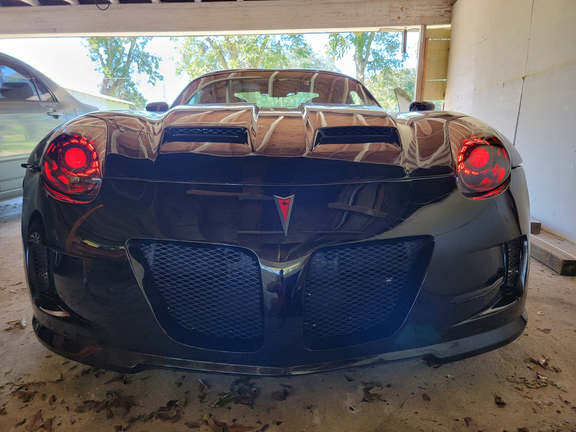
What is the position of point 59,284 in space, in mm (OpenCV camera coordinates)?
(-653, 197, 1038)

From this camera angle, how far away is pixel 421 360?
1.07m

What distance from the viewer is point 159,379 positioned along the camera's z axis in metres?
1.31

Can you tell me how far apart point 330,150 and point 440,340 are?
2.09 feet

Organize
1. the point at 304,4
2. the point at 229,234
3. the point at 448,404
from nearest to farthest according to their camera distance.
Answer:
the point at 229,234 < the point at 448,404 < the point at 304,4

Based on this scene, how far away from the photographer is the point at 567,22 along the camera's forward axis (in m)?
2.70

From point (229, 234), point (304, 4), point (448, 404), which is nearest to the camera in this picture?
point (229, 234)

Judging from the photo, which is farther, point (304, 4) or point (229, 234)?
point (304, 4)

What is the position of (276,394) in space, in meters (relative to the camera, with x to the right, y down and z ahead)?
(-0.04, 0.60, 1.23)

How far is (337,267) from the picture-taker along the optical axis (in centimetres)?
100

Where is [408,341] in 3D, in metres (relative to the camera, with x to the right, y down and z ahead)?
(0.34, 0.36, 1.04)

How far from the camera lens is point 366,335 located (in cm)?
105

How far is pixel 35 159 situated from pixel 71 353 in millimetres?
600

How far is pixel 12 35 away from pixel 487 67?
827 centimetres

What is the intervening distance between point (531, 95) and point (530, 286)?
6.48 feet

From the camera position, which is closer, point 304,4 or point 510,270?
point 510,270

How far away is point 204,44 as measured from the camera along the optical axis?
15.6m

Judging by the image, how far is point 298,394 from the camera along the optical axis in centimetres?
123

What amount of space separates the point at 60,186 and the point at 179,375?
30.4 inches

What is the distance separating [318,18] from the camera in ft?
20.0

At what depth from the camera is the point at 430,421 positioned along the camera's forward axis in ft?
3.62

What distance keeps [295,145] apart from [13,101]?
332 cm

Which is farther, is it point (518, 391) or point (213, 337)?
point (518, 391)
